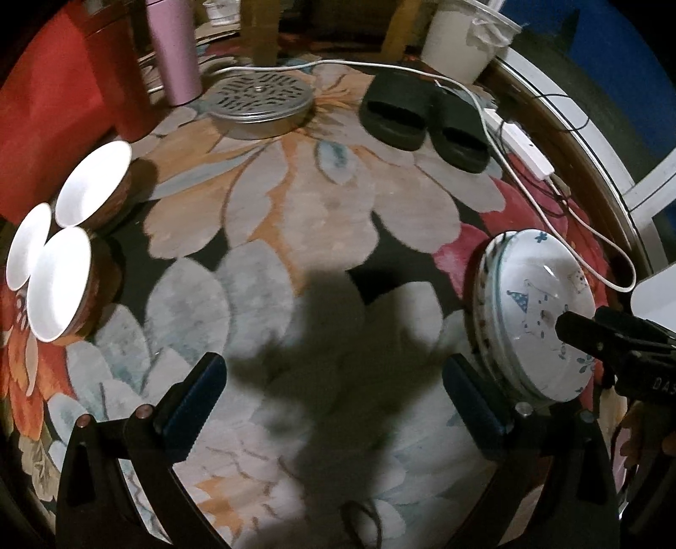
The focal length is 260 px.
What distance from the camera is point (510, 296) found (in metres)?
0.22

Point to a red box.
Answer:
(47, 118)

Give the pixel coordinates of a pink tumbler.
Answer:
(173, 47)

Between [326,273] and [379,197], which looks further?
[379,197]

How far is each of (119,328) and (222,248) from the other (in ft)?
0.41

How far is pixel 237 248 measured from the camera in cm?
21.7

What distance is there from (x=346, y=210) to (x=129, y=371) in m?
0.26

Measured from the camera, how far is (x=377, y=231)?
246mm

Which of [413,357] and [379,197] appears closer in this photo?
[413,357]

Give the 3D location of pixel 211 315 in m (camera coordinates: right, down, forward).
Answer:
(-0.102, 0.027, 0.194)

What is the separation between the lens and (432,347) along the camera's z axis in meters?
0.21

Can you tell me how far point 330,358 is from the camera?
199mm

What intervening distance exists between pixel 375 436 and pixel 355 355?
0.233ft

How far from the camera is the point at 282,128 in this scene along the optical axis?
0.26 metres

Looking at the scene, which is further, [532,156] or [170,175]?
[532,156]

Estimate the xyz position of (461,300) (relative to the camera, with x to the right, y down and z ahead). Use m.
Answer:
(0.123, 0.018, 0.237)

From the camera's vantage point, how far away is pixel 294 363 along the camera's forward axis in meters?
0.19

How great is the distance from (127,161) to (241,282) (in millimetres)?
176

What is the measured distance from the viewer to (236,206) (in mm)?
231

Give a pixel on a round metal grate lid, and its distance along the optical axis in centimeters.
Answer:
(258, 97), 24.7 centimeters
